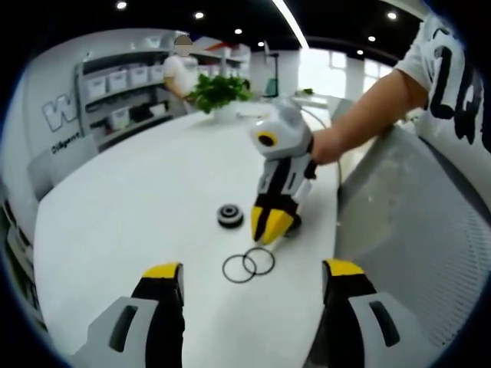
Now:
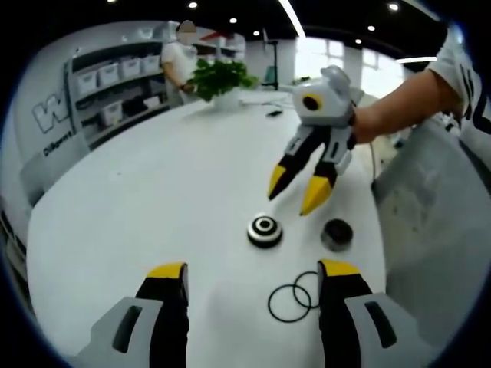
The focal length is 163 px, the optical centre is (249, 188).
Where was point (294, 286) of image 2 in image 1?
[245, 257]
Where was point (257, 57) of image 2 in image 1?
[259, 69]
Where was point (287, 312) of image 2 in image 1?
[236, 275]
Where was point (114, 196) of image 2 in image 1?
[122, 191]
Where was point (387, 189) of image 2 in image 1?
[352, 191]
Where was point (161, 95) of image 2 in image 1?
[167, 103]
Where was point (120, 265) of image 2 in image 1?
[124, 238]
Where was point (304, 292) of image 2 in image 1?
[251, 262]
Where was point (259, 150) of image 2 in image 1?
[243, 159]
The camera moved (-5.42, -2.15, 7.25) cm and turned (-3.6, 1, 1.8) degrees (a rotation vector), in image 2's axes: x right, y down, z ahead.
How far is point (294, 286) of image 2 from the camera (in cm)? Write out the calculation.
Same point in image 1: (245, 257)
Lens distortion: too large to triangulate
Depth by eye ≈ 14.4 cm
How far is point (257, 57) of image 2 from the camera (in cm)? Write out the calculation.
Same point in image 1: (259, 69)
Lens distortion: too large to triangulate
Depth by eye ≈ 360.4 cm
